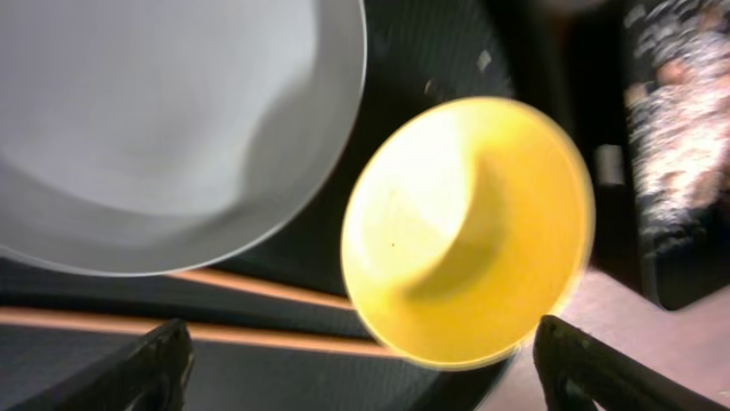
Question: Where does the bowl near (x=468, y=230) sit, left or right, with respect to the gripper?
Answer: right

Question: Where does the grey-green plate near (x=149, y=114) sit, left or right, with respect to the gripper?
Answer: left

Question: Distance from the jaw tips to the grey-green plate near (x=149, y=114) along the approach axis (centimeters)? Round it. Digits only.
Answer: 9

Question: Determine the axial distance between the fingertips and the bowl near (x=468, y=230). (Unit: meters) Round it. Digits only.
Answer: 0.11

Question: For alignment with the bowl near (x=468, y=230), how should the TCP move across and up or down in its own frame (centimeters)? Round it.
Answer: right by 6 and down by 3

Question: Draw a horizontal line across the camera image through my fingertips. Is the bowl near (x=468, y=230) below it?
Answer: no

